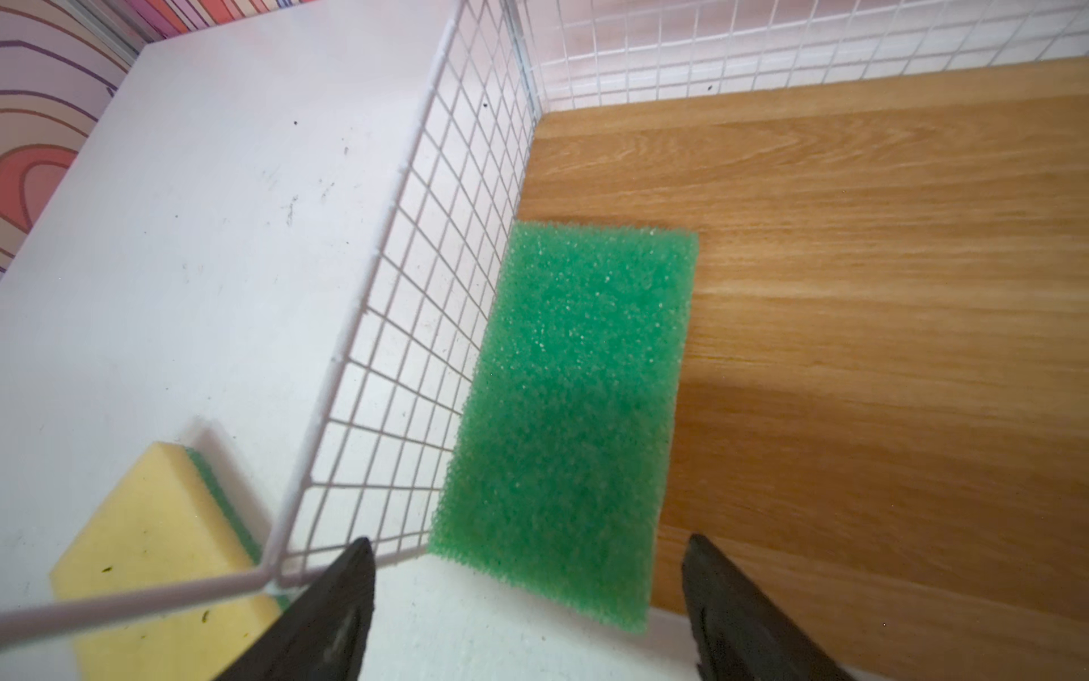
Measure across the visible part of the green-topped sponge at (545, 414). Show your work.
Actual size ≈ 6.6 cm
Edge pixels: (466, 403), (672, 433)
Size in the image = √((672 - 466)² + (433 - 403)²) = 208 px
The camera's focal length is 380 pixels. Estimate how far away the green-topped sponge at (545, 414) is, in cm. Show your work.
Depth = focal length · actual size / size in the image = 380 · 6.6 / 208 = 12.1 cm
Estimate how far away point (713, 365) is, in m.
0.133
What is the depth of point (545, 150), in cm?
18.5
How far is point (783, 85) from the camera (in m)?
0.164
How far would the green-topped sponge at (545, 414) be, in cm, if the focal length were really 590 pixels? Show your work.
Depth = focal length · actual size / size in the image = 590 · 6.6 / 208 = 18.7 cm
